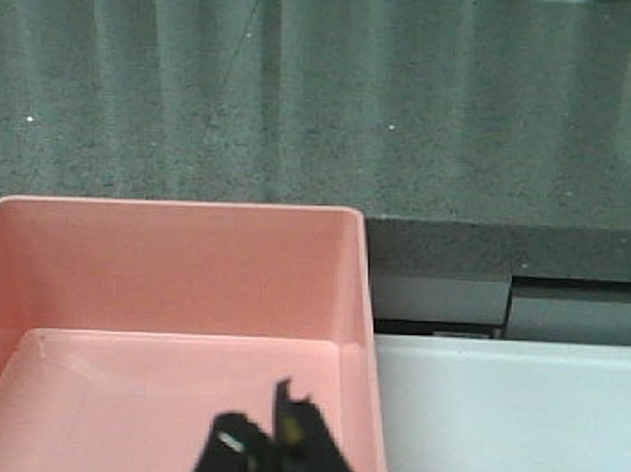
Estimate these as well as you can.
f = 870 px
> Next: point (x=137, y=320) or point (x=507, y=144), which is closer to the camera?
point (x=137, y=320)
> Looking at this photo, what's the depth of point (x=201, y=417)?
0.528 metres
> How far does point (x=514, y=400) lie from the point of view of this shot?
0.563 metres
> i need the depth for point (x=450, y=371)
0.585 metres
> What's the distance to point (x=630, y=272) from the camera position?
0.589 metres
